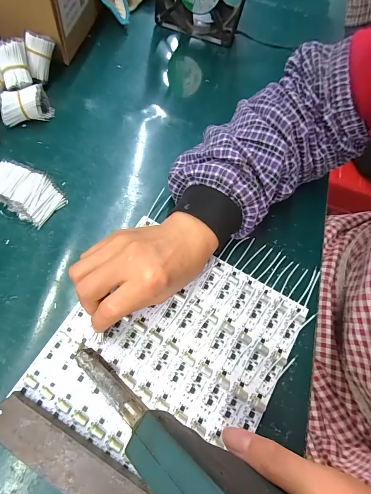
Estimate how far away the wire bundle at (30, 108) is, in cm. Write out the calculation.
Opposite edges: (1, 117), (54, 108)
Physical span ≈ 6.5 cm
Span in pixels = sqrt((54 - 1)^2 + (117 - 108)^2) = 54 px
Focal length ≈ 280 px
Distance from the camera = focal length * physical span / span in pixels = 280 * 6.5 / 54 = 33.7 cm
